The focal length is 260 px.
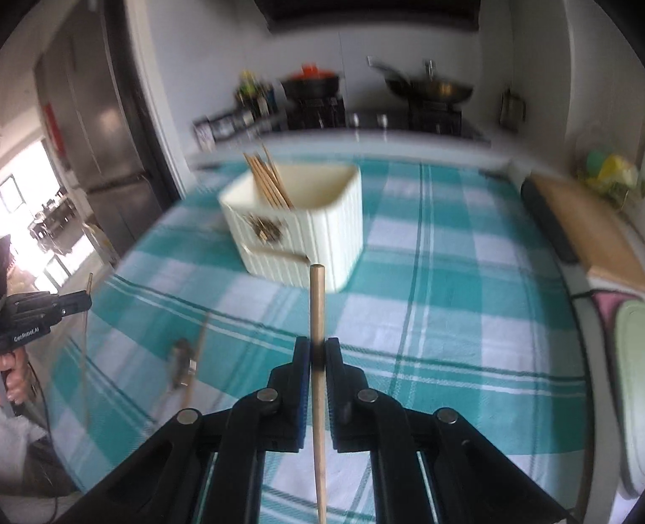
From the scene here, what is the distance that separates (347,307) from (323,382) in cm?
20.2

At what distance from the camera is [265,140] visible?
72.3 centimetres

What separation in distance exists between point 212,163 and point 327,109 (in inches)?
17.42

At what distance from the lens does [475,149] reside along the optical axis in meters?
0.549

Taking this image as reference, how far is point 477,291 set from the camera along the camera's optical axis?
303 mm

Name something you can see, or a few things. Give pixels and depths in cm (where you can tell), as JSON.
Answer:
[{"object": "wok", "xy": [430, 90], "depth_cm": 60.4}, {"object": "wooden cutting board", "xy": [590, 229]}, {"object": "thicker wooden stick", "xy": [316, 300], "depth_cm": 12.1}, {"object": "black pot", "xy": [312, 83], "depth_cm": 73.5}, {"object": "metal spoon", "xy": [182, 363], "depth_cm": 25.7}, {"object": "cream ribbed utensil holder", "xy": [304, 237], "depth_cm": 27.7}]

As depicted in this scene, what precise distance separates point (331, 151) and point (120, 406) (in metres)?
0.718

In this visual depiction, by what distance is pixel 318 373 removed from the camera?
11.1 centimetres

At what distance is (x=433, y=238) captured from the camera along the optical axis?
1.285 feet

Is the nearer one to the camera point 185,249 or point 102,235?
point 185,249

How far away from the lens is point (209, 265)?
0.405 meters

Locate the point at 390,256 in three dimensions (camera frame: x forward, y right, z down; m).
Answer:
(0.372, 0.101, -0.009)

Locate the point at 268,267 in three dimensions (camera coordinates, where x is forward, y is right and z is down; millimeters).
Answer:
(343, -73, 7)

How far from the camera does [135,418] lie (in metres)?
0.212

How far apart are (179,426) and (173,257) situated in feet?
1.510

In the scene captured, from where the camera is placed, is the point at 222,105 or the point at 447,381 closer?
the point at 447,381

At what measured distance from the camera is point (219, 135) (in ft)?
2.717

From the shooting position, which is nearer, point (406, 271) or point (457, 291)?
point (457, 291)
